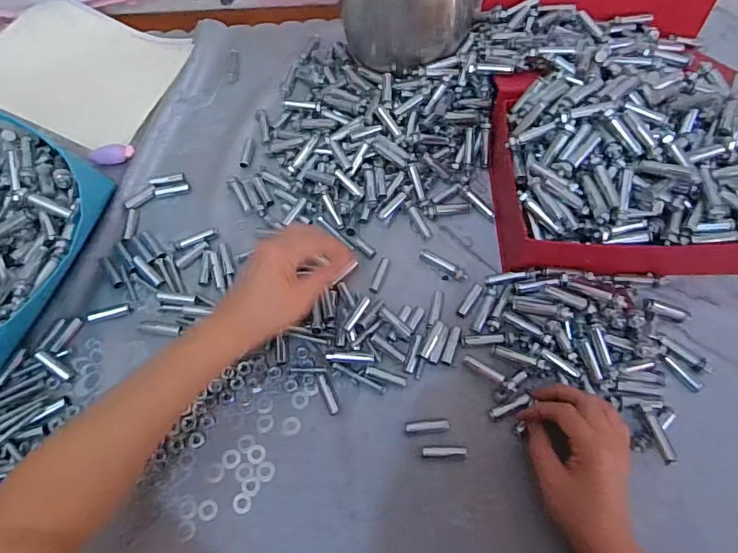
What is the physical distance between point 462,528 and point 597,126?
385 mm

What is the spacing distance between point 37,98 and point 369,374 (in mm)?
600

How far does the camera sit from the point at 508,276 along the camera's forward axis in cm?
49.5

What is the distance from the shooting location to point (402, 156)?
1.809 ft

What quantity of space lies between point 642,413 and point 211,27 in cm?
71.0

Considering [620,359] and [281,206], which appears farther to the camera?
[281,206]

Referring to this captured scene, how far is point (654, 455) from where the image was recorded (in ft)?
1.387

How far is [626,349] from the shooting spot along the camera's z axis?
468 mm

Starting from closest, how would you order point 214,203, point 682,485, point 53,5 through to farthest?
1. point 682,485
2. point 214,203
3. point 53,5

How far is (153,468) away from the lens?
0.425m

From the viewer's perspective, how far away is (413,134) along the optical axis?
55.0 cm

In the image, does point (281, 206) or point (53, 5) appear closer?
point (281, 206)

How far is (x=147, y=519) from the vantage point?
0.412 metres

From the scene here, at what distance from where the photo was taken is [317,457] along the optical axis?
433 millimetres

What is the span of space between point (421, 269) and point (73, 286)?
1.197 ft

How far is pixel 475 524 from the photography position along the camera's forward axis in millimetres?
407

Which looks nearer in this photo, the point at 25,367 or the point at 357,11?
the point at 25,367

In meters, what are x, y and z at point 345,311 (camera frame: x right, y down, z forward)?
(-0.024, 0.036, 0.488)

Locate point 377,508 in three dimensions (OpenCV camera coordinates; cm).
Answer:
(0.7, 19.8, 41.1)

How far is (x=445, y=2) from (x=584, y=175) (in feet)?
0.855

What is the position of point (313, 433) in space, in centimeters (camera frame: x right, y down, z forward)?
(-5.1, 14.5, 44.3)

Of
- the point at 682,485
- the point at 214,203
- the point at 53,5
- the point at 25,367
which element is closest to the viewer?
the point at 682,485

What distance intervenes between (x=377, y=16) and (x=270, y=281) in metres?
0.360
